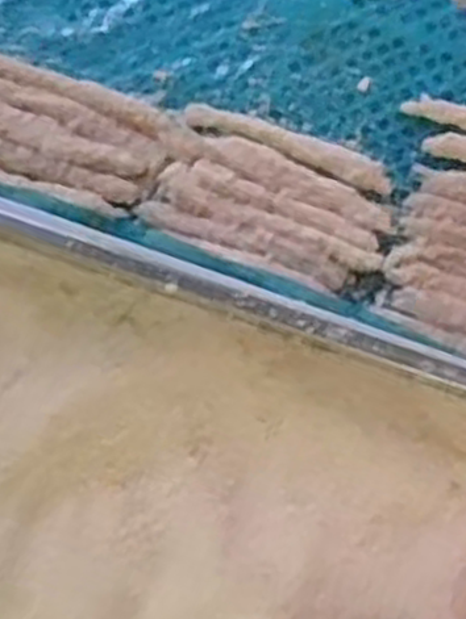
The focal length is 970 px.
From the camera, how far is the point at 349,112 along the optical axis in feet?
1.827

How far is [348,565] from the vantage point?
1.644 feet

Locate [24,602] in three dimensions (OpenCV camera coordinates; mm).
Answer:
(-104, 147, 523)

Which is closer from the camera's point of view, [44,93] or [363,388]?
[363,388]

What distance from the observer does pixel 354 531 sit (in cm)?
50.4

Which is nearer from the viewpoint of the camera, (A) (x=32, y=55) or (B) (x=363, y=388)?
(B) (x=363, y=388)

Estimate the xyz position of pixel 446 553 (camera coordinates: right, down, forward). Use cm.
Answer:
(10.8, 12.2, 49.3)

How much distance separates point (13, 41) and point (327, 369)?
0.270 meters

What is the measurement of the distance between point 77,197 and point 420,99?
205 millimetres

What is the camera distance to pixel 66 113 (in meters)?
0.553

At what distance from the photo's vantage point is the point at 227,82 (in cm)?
56.1

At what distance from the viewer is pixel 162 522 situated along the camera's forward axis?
0.524 m

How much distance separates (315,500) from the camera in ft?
1.668

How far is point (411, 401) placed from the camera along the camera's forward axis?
49.6cm

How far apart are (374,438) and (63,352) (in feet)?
0.548

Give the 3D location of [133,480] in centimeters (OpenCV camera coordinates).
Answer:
(-5.1, 8.8, 52.6)

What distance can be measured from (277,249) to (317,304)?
0.140 ft

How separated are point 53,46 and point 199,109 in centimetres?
9.6

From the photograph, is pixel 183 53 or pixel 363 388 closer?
pixel 363 388

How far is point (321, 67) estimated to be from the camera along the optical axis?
1.842 ft

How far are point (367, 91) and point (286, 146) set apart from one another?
6.2cm
